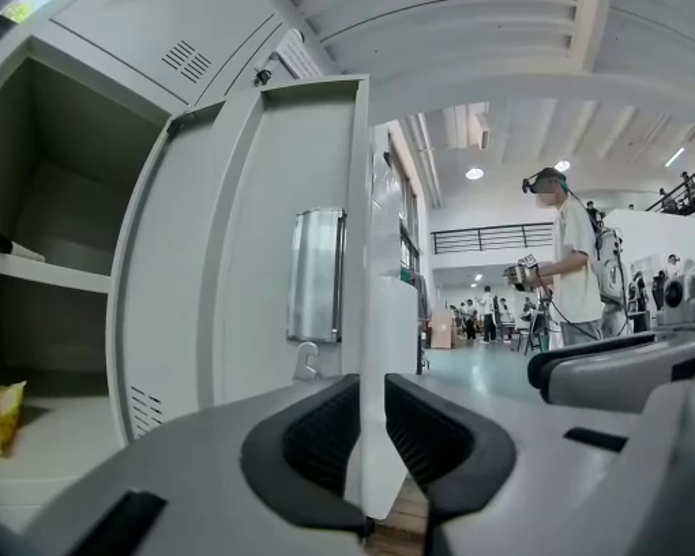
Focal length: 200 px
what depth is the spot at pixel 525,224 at 4.88 m
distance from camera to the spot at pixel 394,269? 1.08 m
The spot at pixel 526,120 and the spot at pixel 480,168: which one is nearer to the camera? The spot at pixel 526,120
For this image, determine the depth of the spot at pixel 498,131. 3.65 m
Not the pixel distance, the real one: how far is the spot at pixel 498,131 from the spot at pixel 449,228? 3.10 m
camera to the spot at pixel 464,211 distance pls 5.71 m
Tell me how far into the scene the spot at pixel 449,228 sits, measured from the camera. 5.80 m
